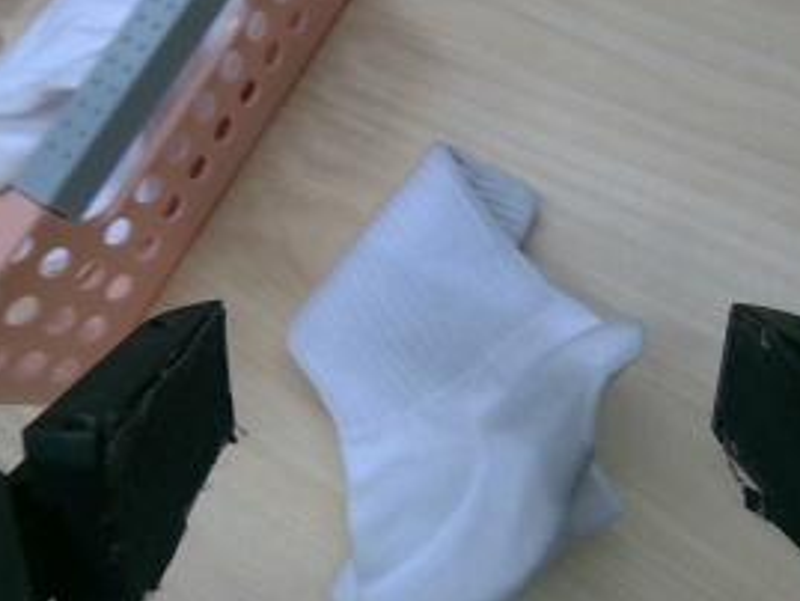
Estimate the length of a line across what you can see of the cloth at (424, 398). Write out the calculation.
Physical size ~ 9.4 cm
Edges: (328, 281), (552, 555)
Size in the image = sqrt((552 - 328)**2 + (555 - 281)**2) = 354 px
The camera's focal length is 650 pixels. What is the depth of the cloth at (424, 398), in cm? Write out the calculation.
Depth = focal length * physical size / size in the image = 650 * 9.4 / 354 = 17.3 cm
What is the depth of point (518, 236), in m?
0.19
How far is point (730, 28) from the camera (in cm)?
21.4
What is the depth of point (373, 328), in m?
0.18
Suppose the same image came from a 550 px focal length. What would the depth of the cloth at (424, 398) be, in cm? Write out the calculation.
Depth = focal length * physical size / size in the image = 550 * 9.4 / 354 = 14.6 cm
